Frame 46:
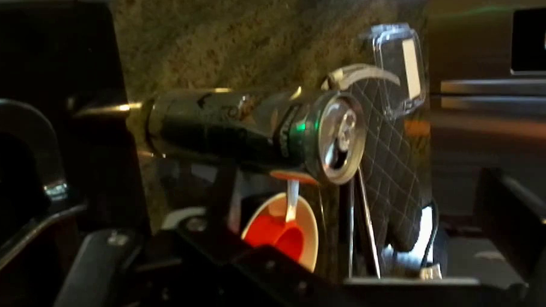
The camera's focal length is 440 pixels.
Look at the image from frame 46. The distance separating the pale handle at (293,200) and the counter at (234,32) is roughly 16.0 cm.
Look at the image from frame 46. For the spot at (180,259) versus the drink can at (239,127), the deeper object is the drink can at (239,127).
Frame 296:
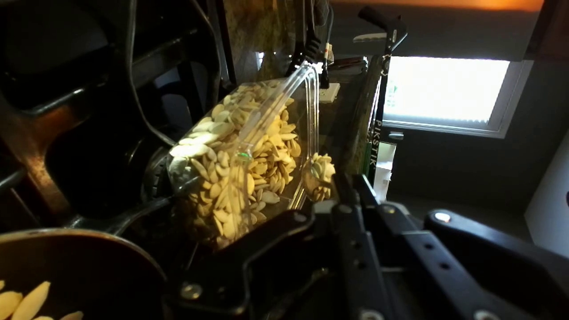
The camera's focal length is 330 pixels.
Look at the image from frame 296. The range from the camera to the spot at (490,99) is 265.8 cm.
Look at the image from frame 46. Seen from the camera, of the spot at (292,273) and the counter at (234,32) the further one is the counter at (234,32).
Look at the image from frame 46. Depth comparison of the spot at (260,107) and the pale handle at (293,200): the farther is the pale handle at (293,200).
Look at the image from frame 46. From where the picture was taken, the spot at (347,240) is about 52.8 cm away.
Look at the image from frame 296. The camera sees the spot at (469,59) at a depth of 181.2 cm.
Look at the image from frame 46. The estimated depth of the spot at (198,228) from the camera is 11.4 cm.
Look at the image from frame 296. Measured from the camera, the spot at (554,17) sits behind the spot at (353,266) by 166.7 cm.
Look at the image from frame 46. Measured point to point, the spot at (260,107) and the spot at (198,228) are 16.5 cm apart.
